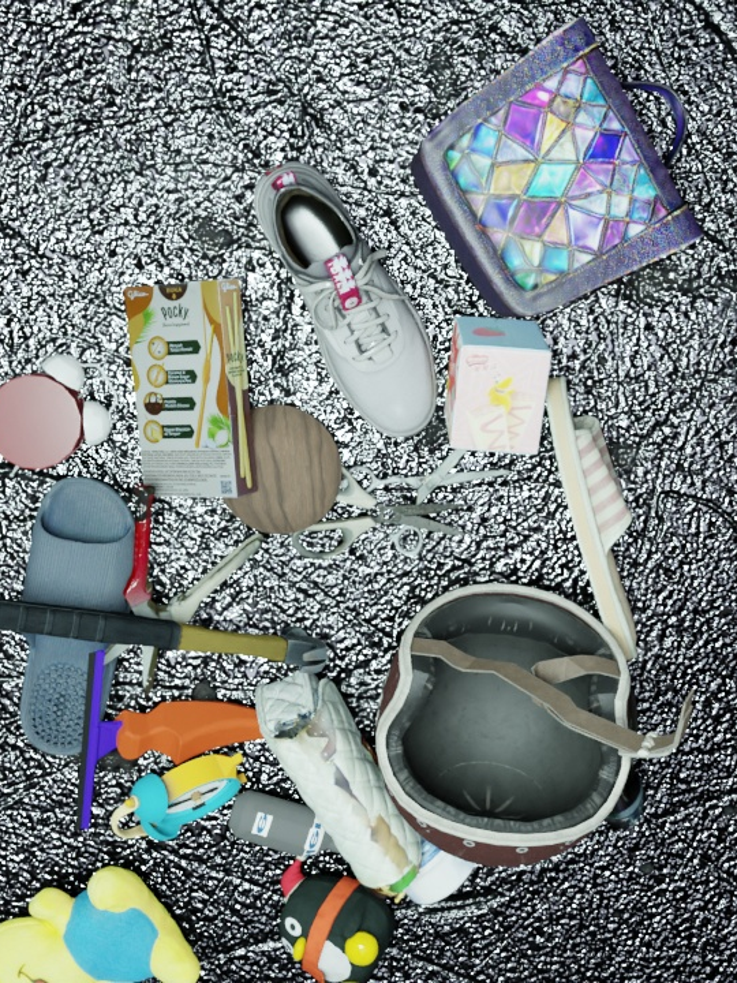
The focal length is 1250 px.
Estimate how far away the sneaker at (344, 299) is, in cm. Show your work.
Edge pixels: (287, 162), (417, 433)
Real size across the line of sight ~ 25.7 cm
Size in the image = sqrt((417 - 287)**2 + (433 - 162)**2) = 301 px
Distance = focal length * real size / size in the image = 1250 * 25.7 / 301 = 106.7 cm
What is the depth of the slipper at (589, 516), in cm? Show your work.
Edge pixels: (560, 376), (636, 655)
Real size across the line of sight ~ 25.7 cm
Size in the image = sqrt((636 - 560)**2 + (655 - 376)**2) = 289 px
Distance = focal length * real size / size in the image = 1250 * 25.7 / 289 = 111.2 cm
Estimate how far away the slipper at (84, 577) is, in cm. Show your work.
Edge pixels: (92, 479), (52, 754)
Real size across the line of sight ~ 25.1 cm
Size in the image = sqrt((92 - 52)**2 + (754 - 479)**2) = 278 px
Distance = focal length * real size / size in the image = 1250 * 25.1 / 278 = 112.9 cm
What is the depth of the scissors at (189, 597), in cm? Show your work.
Edge pixels: (262, 537), (143, 690)
Real size across the line of sight ~ 17.4 cm
Size in the image = sqrt((262 - 143)**2 + (690 - 537)**2) = 194 px
Distance = focal length * real size / size in the image = 1250 * 17.4 / 194 = 112.1 cm
